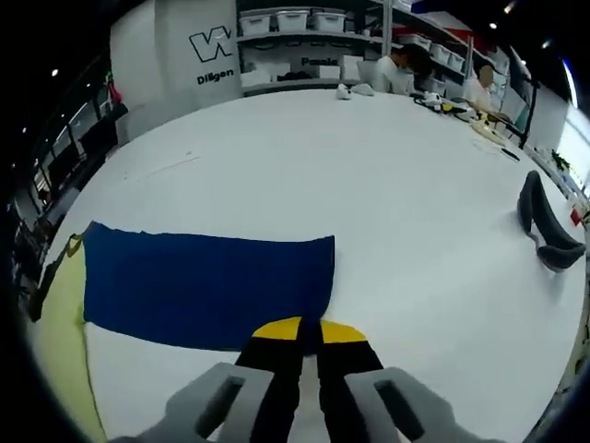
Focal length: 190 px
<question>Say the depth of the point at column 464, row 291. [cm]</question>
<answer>11.9</answer>
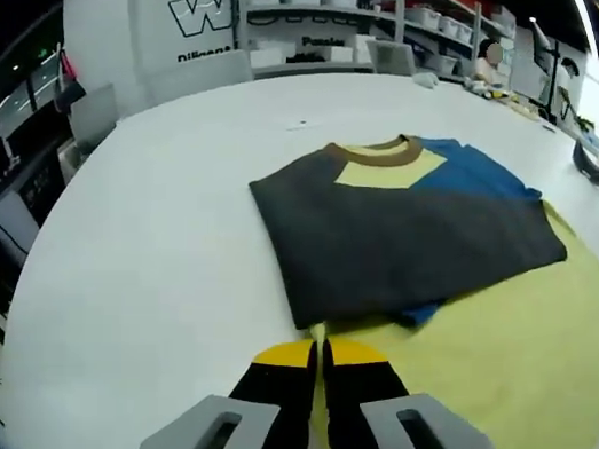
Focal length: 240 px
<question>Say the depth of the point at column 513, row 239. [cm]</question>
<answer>15.4</answer>
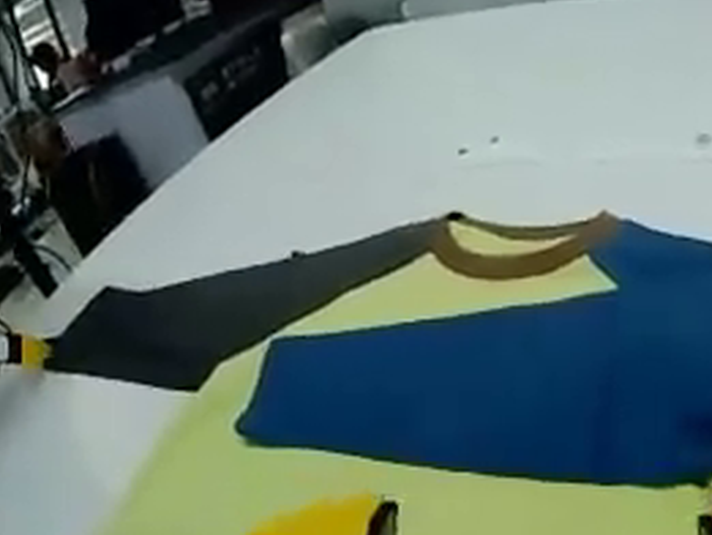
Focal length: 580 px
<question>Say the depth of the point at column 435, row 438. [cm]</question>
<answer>29.0</answer>
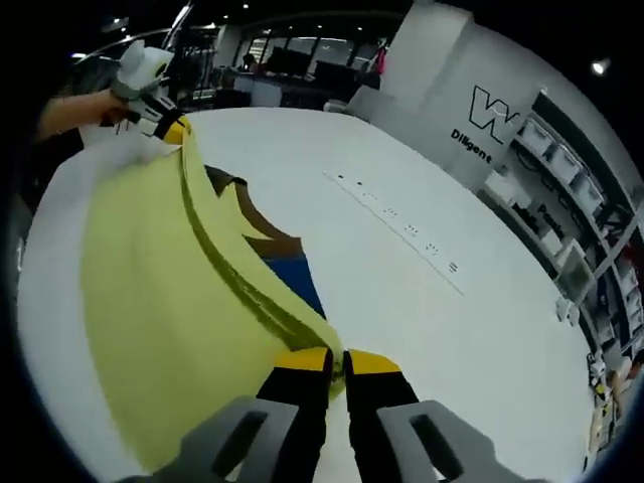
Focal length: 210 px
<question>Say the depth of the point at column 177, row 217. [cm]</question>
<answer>15.9</answer>
